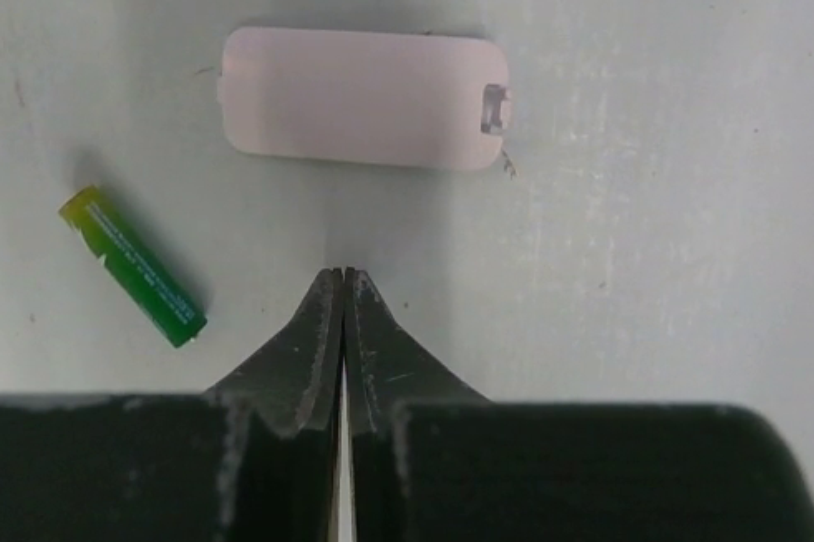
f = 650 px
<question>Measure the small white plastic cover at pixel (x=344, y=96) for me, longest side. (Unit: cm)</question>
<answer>6.4 cm</answer>
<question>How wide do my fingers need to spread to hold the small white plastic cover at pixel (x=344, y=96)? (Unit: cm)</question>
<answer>2.7 cm</answer>
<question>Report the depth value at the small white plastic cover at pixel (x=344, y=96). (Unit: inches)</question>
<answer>5.6 in</answer>
